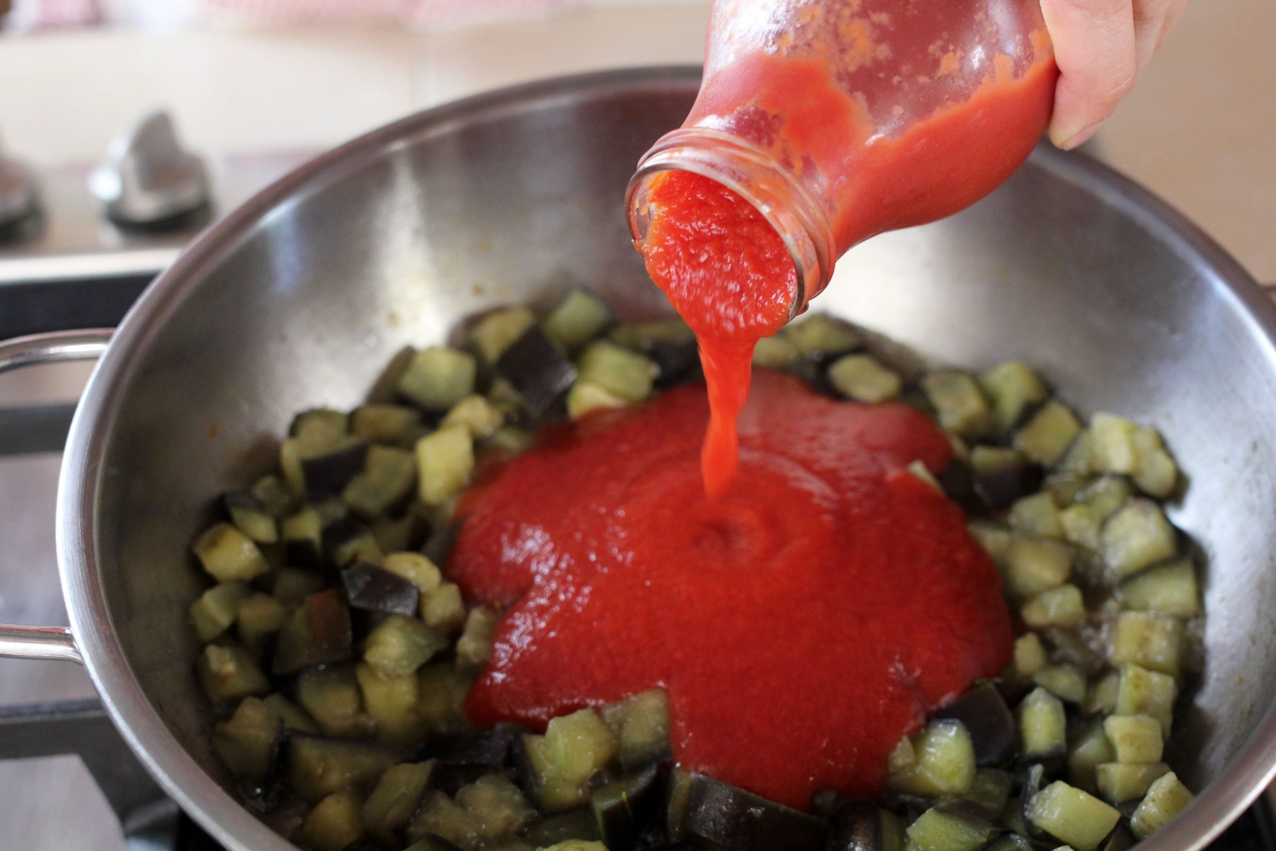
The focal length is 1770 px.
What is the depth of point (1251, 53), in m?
0.56
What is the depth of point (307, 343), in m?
0.48
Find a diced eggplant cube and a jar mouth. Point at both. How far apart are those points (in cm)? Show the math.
Diced eggplant cube: pixel (333, 765), depth ≈ 40.9 cm
Jar mouth: pixel (748, 186), depth ≈ 34.4 cm
Offset in the image plane ≈ 15.5 cm
Depth offset = 40.9 - 34.4 = 6.5 cm
Straight-line distance = sqrt(offset in the image plane^2 + depth offset^2) = sqrt(15.5^2 + 6.5^2) = 16.8 cm
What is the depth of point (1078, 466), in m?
0.48
